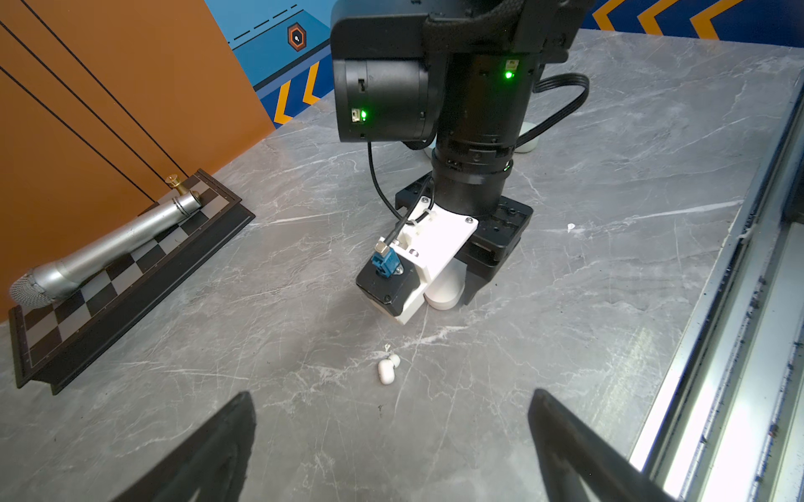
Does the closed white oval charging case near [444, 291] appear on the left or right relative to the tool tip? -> It's right for the closed white oval charging case near [444, 291].
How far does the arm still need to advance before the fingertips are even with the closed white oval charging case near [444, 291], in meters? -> 0.181m or so.
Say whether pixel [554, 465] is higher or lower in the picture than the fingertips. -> In the picture, pixel [554, 465] appears lower than the fingertips.
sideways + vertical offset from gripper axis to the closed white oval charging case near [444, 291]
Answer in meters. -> Aligning the claw with the closed white oval charging case near [444, 291] in the end effector's frame takes 0.053m right and 0.085m down.
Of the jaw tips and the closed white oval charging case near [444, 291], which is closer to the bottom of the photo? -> The jaw tips are closer to the bottom edge than the closed white oval charging case near [444, 291].
